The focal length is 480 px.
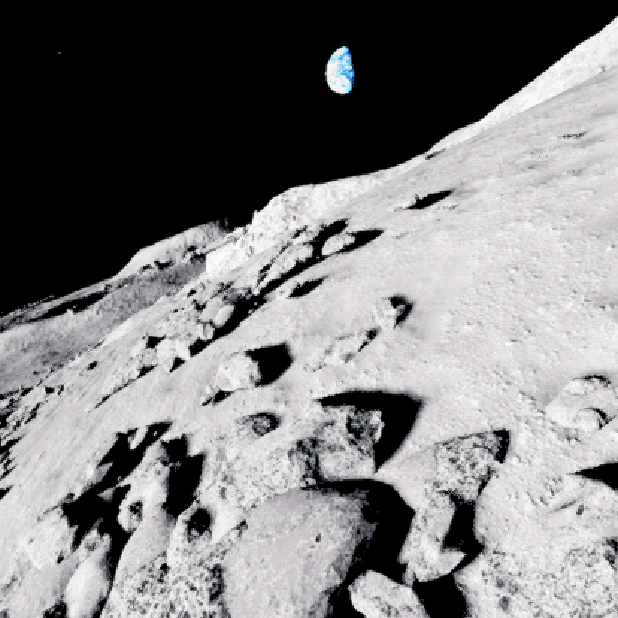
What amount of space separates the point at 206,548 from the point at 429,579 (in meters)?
2.25

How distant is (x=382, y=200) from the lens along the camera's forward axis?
12664 mm

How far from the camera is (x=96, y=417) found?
11.6m

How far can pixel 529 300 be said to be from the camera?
5443 mm

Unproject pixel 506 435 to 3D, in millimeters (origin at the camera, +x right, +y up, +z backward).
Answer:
(1646, -1052, -4367)

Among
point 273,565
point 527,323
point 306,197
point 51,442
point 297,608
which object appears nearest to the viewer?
point 297,608

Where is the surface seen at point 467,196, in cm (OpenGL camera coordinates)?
(281, 206, -884)

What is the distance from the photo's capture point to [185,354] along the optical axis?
34.7ft

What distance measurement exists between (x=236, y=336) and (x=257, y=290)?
176cm

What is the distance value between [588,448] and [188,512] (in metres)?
3.97

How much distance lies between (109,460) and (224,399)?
2284 millimetres

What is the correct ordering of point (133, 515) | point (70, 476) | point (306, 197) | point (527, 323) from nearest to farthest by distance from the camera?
point (527, 323) < point (133, 515) < point (70, 476) < point (306, 197)

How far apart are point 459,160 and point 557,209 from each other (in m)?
5.60

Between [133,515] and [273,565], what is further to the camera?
[133,515]

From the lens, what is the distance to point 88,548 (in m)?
6.06

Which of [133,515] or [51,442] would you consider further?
[51,442]

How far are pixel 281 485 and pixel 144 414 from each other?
559 cm

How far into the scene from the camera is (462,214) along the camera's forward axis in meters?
8.21

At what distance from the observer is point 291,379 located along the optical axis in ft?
23.2

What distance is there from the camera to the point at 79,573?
5.78 m

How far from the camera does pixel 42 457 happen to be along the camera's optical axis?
459 inches

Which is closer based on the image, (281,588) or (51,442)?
(281,588)

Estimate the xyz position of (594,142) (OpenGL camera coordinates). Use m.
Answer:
(4.29, 2.56, -7.63)
